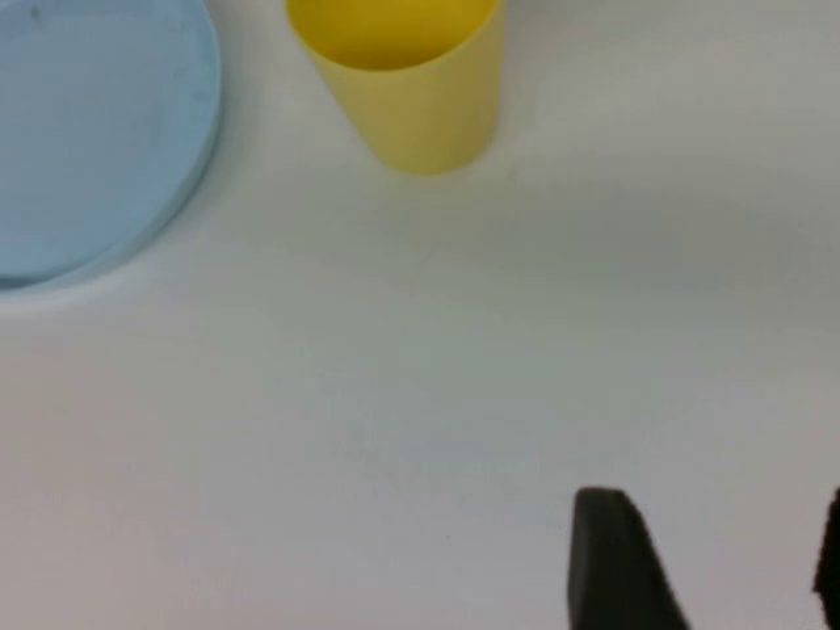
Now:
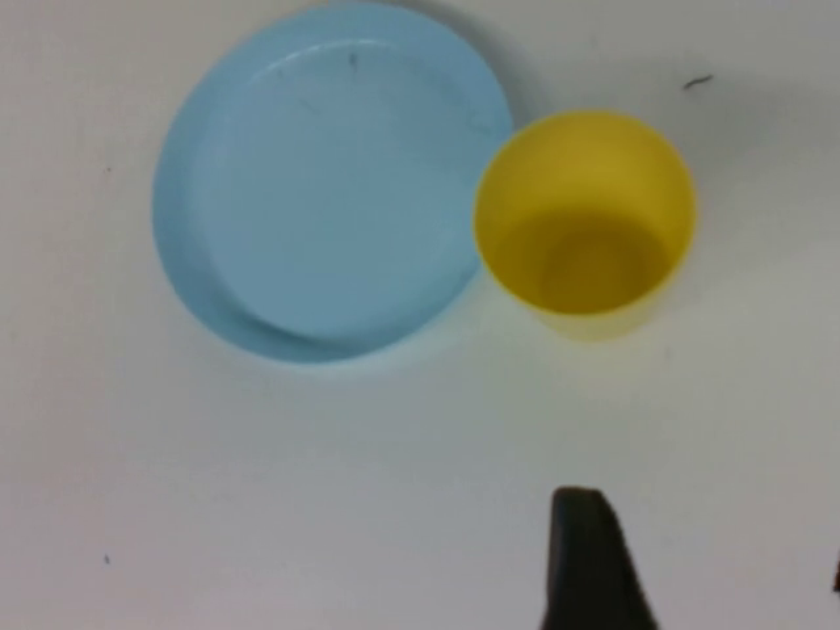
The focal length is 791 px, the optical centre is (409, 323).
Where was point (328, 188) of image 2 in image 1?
[147, 79]
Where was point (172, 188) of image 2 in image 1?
out of view
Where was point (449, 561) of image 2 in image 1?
[322, 423]
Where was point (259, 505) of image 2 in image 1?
[102, 413]
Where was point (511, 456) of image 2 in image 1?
[374, 305]
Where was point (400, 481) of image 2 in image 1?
[260, 354]
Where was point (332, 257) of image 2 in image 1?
[158, 144]
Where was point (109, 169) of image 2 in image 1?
out of view
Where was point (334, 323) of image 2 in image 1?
[167, 208]
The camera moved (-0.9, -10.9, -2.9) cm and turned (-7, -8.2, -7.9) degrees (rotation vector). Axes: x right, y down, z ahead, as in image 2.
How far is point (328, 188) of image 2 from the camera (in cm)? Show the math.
In image 1: (147, 79)
Lens distortion: small
Corrected for the turn = (147, 79) rotated by (7, 8.2, 7.9) degrees = (301, -48)
Disparity in y = -48 - 188 = -236 px
Pixels from centre = -48 - 323 = -371 px
Depth = (focal length * move down - pixels from centre * move ahead) / disparity = (791 * (-10.9) - (-371) * (-2.9)) / (-236) = (-8621.9 - 1075.9) / (-236) = -9697.8 / (-236) = 41.1 cm
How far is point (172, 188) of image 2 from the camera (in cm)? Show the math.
In image 1: out of view, so can't triangulate
Depth ~ 43.2 cm
